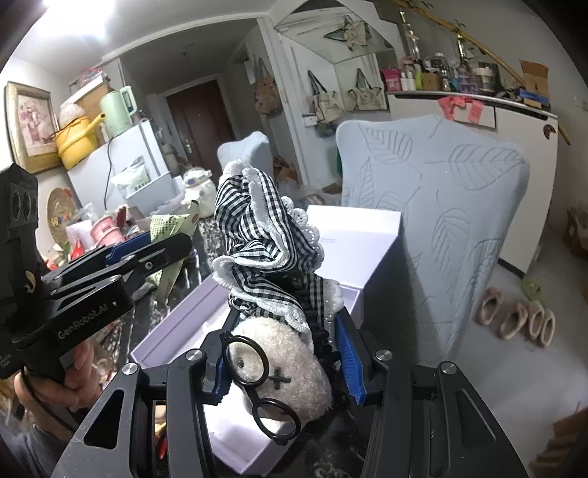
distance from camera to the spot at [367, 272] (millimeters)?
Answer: 270 millimeters.
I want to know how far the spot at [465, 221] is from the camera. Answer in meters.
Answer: 0.299 meters.
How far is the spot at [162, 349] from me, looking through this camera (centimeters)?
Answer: 27.0 centimeters.
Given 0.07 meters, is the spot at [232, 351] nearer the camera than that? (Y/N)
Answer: N.
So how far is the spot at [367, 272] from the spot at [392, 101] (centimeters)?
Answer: 152.3 centimeters.
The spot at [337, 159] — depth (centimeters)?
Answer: 196.5 centimeters.
